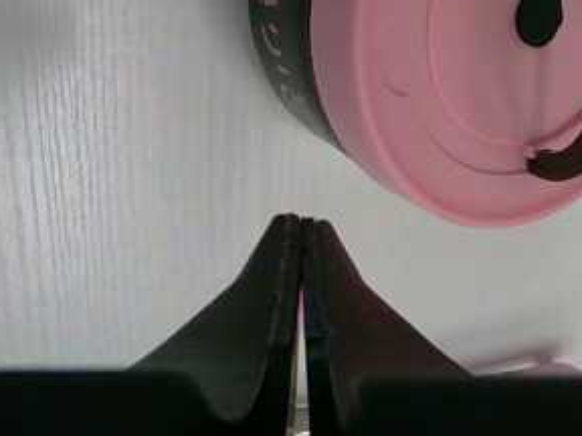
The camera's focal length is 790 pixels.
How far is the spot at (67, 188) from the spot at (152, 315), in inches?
2.2 in
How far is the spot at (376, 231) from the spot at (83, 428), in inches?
10.8 in
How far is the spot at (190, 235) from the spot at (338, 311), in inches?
6.9 in
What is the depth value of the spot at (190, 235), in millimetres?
268 mm
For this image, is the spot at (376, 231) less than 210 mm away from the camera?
no
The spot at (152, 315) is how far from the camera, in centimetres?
27.3 cm
